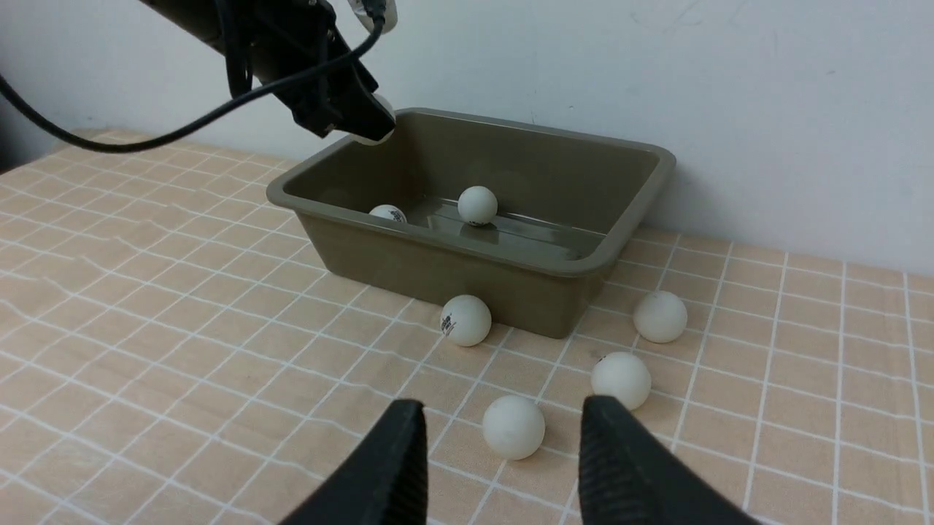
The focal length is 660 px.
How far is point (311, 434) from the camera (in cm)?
45.5
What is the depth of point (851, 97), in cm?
53.5
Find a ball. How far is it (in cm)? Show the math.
Pixel: (514, 420)
Opposite edges: (514, 395), (514, 459)
Span in pixels = 459 - 395 = 64 px
True span ≈ 4.0 cm
Depth = focal length * true span / span in pixels = 660 * 4.0 / 64 = 41.2 cm
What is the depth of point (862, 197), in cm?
57.4
